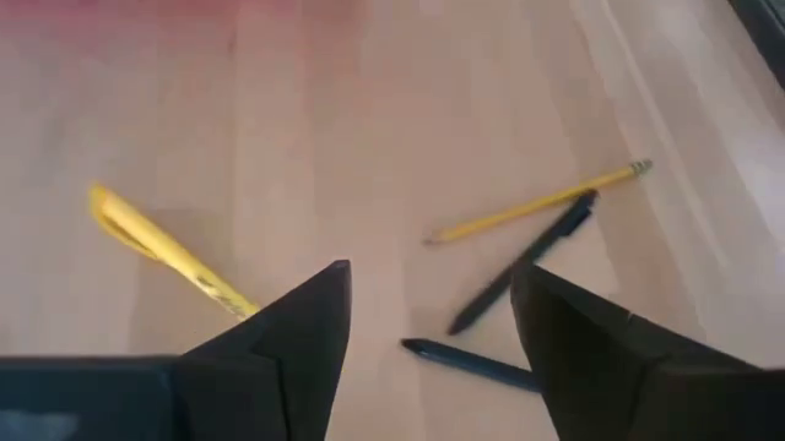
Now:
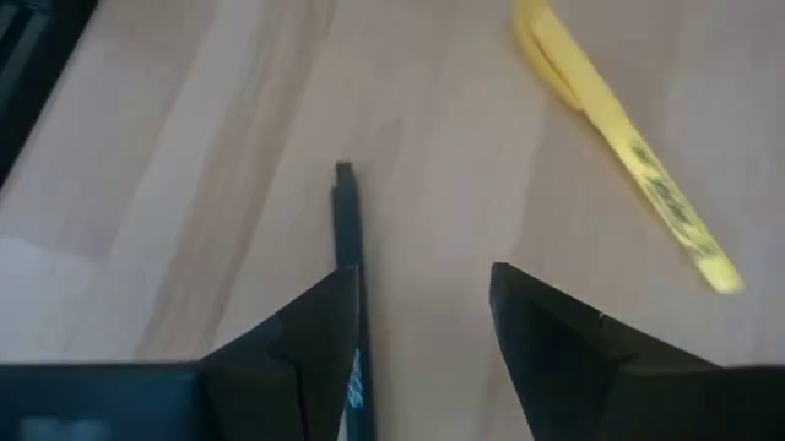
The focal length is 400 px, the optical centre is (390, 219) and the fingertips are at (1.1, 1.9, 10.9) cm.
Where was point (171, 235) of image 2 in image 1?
out of view
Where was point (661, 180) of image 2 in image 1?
[222, 295]
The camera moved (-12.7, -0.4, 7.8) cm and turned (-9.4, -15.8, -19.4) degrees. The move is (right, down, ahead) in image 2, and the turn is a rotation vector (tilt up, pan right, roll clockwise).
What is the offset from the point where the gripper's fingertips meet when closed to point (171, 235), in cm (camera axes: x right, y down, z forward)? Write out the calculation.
In image 1: out of view, so can't triangulate
Depth by eye ~ 13.6 cm
Right of the camera = (x - centre x) * depth / focal length = (171 - 390) * 13.6 / 400 = -7.4 cm
Down from the camera = (y - centre y) * depth / focal length = (235 - 219) * 13.6 / 400 = 0.5 cm
Offset = (right, down, depth) - fingertips = (-7.4, 0.5, 13.6) - (1.1, 1.9, 10.9) = (-8.5, -1.4, 2.7) cm
Between the fingers? no
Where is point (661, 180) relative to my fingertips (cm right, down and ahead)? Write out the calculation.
In image 1: (222, 295)
Lens distortion: small
Corrected for the turn = (222, 295) rotated by (9.4, 15.8, 19.4) degrees = (337, 189)
Disparity in x = 337 - 661 = -324 px
Pixels from centre = 337 - 390 = -53 px
Depth = (focal length * move right - pixels from centre * move ahead) / disparity = (400 * (-12.7) - (-53) * 7.8) / (-324) = (-5080 - (-413.4)) / (-324) = -4666.6 / (-324) = 14.4 cm
Right of the camera = (x - centre x) * depth / focal length = (661 - 390) * 14.4 / 400 = 9.8 cm
Down from the camera = (y - centre y) * depth / focal length = (180 - 219) * 14.4 / 400 = -1.4 cm
Offset = (right, down, depth) - fingertips = (9.8, -1.4, 14.4) - (1.1, 1.9, 10.9) = (8.7, -3.3, 3.5) cm
Between the fingers? no
